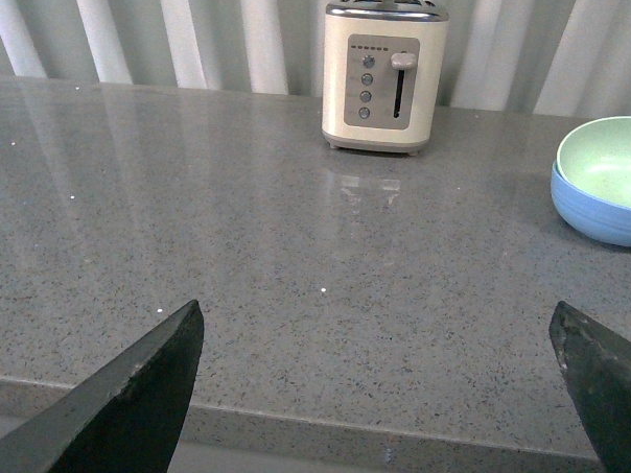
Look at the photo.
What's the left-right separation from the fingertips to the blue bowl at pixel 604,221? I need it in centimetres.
23.2 centimetres to the right, approximately.
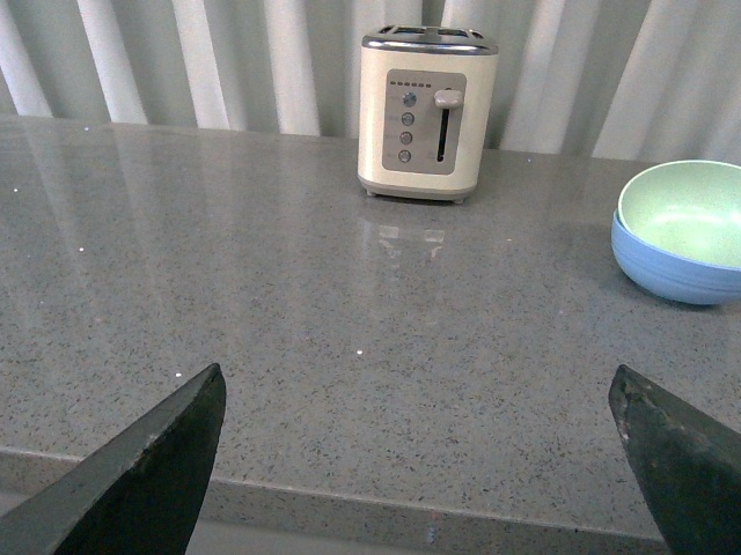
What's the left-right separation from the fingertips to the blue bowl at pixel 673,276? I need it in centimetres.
23.5 centimetres to the right, approximately.
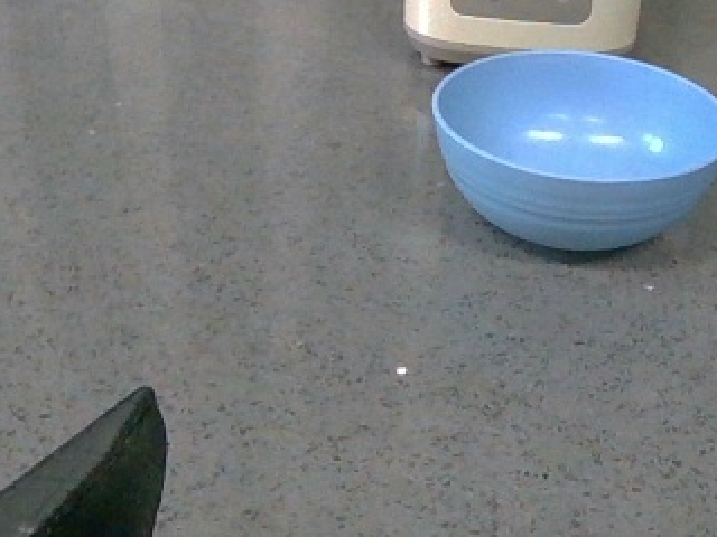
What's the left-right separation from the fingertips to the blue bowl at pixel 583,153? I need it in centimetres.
6.2 centimetres to the right, approximately.
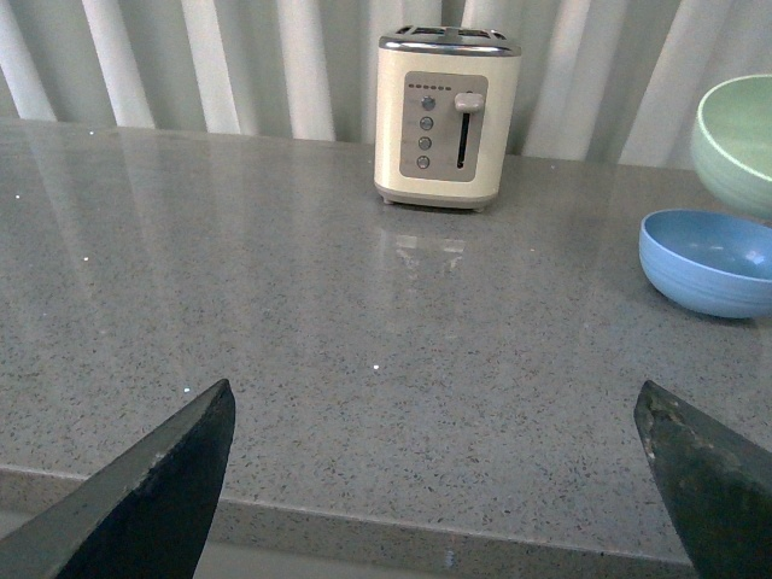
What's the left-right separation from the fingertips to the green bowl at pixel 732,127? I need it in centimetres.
27.6 centimetres to the right, approximately.
